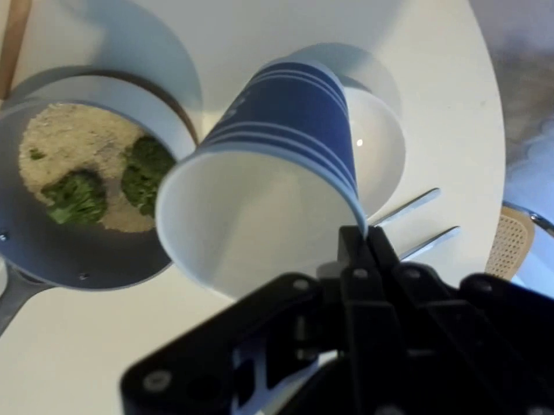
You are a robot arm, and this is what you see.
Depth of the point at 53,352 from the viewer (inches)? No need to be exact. Approx. 25 in.
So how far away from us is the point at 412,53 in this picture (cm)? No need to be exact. Approx. 47 cm.
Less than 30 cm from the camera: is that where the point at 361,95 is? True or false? False.
